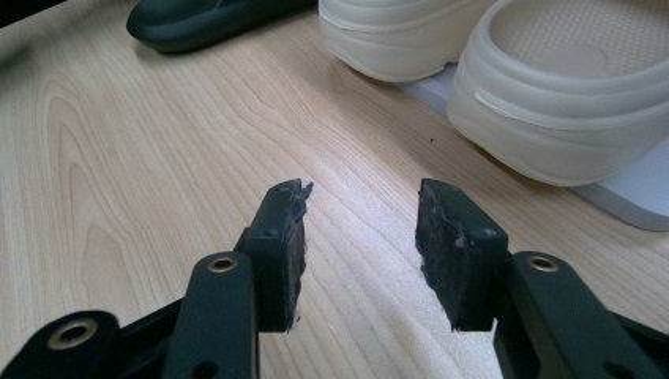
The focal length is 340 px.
Relative to the camera, the surface at 207,29 sits at a depth of twenty-seven centimetres.
The camera is separated from the cream slippers at 568,87 by twelve centimetres.
Looking through the camera, the surface at 338,60 is about twenty-five centimetres away.
The surface at 594,112 has a depth from the camera of twelve centimetres.
From the viewpoint of this photo, the surface at 631,46 is sixteen centimetres away.
Seen from the camera, the surface at 104,60 lies at a depth of twenty-nine centimetres.
The cream slippers at 568,87 and the surface at 624,152 are four centimetres apart.
